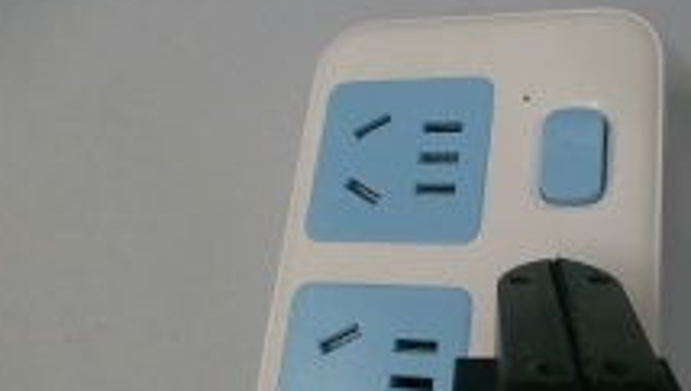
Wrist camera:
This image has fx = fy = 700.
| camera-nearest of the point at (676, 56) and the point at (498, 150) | the point at (498, 150) |
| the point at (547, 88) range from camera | 12.9cm |
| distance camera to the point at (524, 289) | 8.8cm |
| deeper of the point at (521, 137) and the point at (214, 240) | the point at (214, 240) |
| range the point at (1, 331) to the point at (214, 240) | 6.3cm |
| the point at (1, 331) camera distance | 19.8cm |
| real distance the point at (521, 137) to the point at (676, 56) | 5.3cm |
